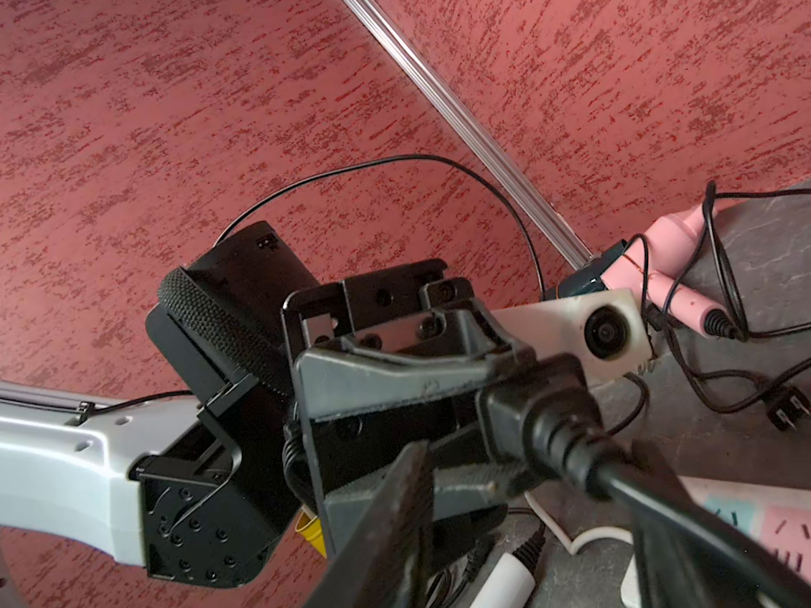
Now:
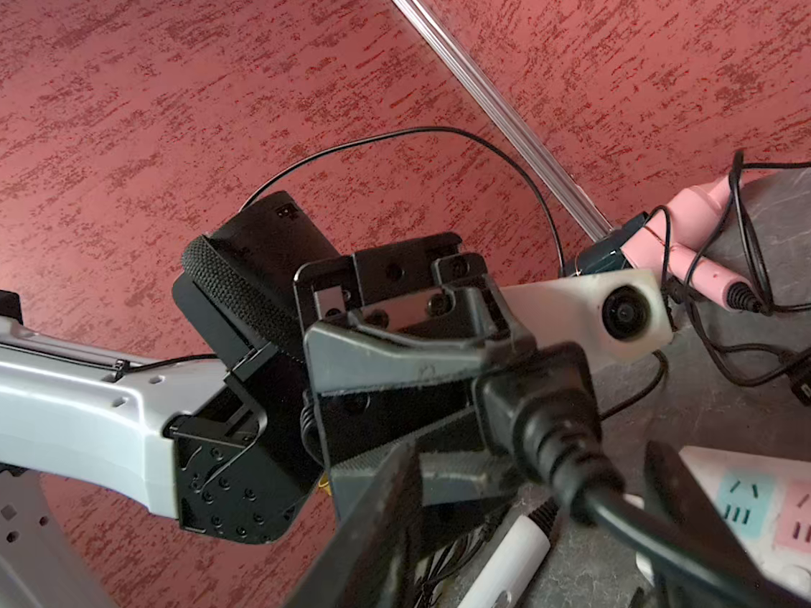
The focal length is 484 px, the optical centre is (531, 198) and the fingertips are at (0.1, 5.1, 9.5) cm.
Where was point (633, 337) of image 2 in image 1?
[615, 355]
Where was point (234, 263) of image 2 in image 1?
[213, 295]
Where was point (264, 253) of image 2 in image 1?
[243, 284]
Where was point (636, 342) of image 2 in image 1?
[618, 360]
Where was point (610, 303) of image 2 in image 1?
[592, 323]
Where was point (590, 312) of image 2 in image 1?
[573, 332]
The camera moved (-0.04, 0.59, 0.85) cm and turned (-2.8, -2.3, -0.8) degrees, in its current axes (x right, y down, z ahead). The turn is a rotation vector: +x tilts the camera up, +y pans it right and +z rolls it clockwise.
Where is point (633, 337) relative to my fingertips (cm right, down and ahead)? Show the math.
Match in image 1: (615, 355)
Lens distortion: small, but non-square pixels can throw off triangulation
Estimated depth ≈ 20.7 cm
Right of the camera ≈ 4.4 cm
Down from the camera ≈ 5.6 cm
From the fingertips = (right, down, depth) − fingertips = (4.4, 5.6, 20.7) − (0.1, 5.1, 9.5) = (4.3, 0.5, 11.2) cm
Between the fingers? no
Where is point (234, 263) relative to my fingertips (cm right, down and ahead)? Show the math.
Match in image 1: (213, 295)
Lens distortion: small, but non-square pixels can throw off triangulation
Estimated depth ≈ 22.2 cm
Right of the camera ≈ -13.6 cm
Down from the camera ≈ 2.8 cm
From the fingertips = (right, down, depth) − fingertips = (-13.6, 2.8, 22.2) − (0.1, 5.1, 9.5) = (-13.7, -2.3, 12.7) cm
Between the fingers? no
